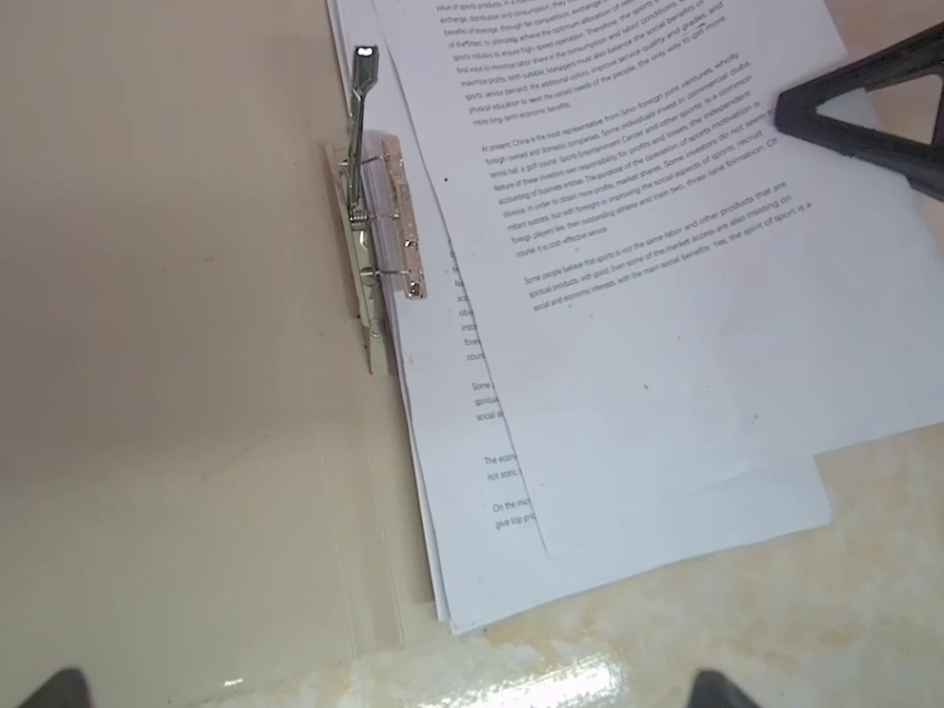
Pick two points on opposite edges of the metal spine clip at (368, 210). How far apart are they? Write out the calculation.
True size: about 3.2 cm
Edge pixels: (340, 215), (411, 203)
Apparent size = sqrt((411 - 340)^2 + (215 - 203)^2) = 72 px
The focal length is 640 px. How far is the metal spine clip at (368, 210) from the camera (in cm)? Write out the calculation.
Depth = focal length * true size / apparent size = 640 * 3.2 / 72 = 28.4 cm
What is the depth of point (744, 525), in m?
0.319
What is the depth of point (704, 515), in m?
0.314
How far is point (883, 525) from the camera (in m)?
0.343
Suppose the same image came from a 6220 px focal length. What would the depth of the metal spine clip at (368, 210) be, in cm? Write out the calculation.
Depth = focal length * true size / apparent size = 6220 * 3.2 / 72 = 276.4 cm
